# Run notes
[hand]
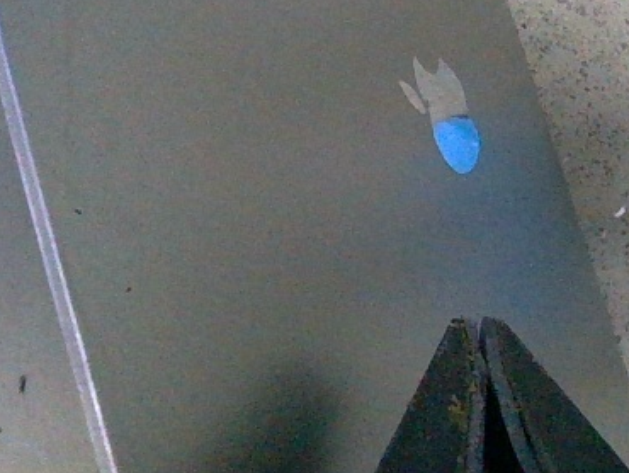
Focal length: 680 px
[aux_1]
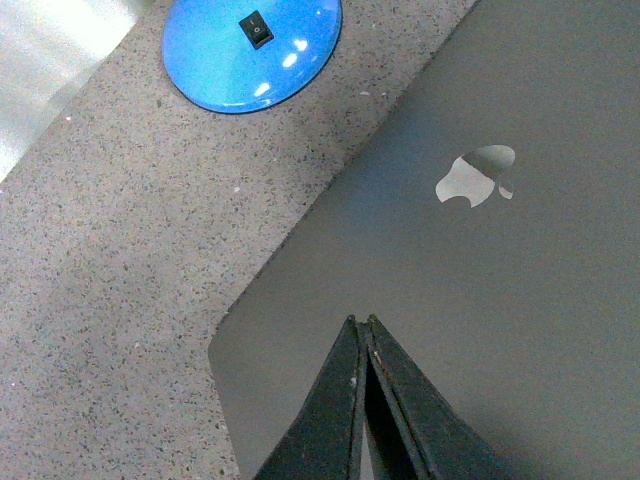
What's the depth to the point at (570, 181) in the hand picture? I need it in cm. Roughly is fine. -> 26 cm.
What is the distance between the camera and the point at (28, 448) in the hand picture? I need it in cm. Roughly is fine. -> 21 cm.
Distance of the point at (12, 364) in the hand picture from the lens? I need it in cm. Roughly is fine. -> 21 cm.
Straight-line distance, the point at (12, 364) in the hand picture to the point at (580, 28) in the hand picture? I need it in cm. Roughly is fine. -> 24 cm.
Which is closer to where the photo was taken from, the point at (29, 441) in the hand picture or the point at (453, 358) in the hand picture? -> The point at (453, 358) in the hand picture.
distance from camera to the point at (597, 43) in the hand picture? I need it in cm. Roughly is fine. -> 27 cm.
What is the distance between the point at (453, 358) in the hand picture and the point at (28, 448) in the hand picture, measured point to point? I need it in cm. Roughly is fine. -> 16 cm.
